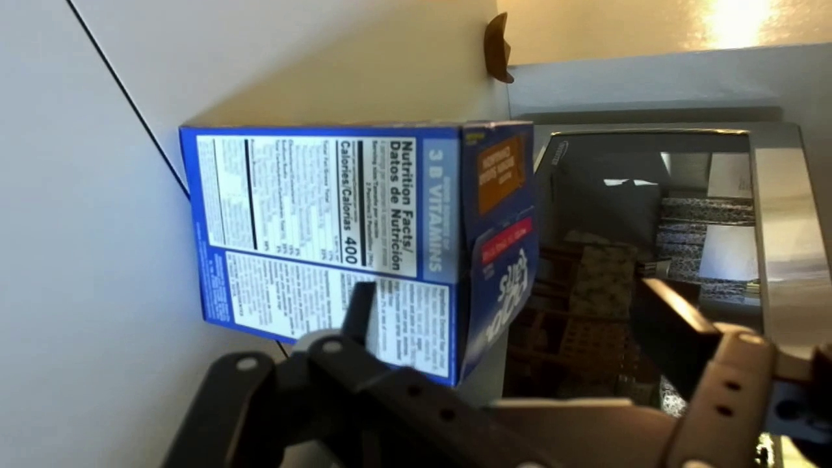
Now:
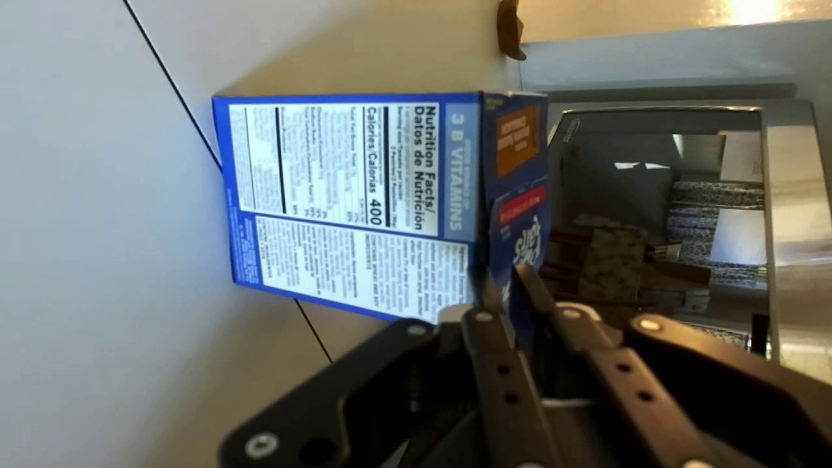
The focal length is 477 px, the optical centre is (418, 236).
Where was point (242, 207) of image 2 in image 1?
[211, 241]
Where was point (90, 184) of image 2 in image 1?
[43, 222]
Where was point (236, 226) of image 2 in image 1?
[206, 261]
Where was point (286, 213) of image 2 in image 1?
[257, 249]
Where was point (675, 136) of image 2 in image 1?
[662, 154]
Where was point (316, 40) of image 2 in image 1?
[294, 65]
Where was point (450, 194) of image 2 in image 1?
[428, 233]
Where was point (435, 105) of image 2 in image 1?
[412, 140]
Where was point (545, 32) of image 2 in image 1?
[533, 55]
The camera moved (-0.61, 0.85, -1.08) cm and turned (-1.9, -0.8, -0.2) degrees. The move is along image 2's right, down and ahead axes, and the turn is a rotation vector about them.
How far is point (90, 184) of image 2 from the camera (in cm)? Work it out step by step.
Same point in image 1: (43, 222)
Lens distortion: small
Corrected for the turn = (43, 222) rotated by (1.9, 0.8, 0.2) degrees = (53, 205)
Parallax in x = 53 - 90 = -37 px
Pixels from centre = 53 - 418 = -365 px
Depth = (focal length * move right - pixels from centre * move ahead) / parallax = (477 * (-0.61) - (-365) * (-1.08)) / (-37) = (-290.97 - 394.2) / (-37) = -685.17 / (-37) = 18.5 cm
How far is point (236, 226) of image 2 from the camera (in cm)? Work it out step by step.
Same point in image 1: (206, 261)
Lens distortion: small
Corrected for the turn = (206, 261) rotated by (1.9, 0.8, 0.2) degrees = (214, 244)
Parallax in x = 214 - 236 = -22 px
Pixels from centre = 214 - 418 = -204 px
Depth = (focal length * move right - pixels from centre * move ahead) / parallax = (477 * (-0.61) - (-204) * (-1.08)) / (-22) = (-290.97 - 220.32) / (-22) = -511.29 / (-22) = 23.2 cm
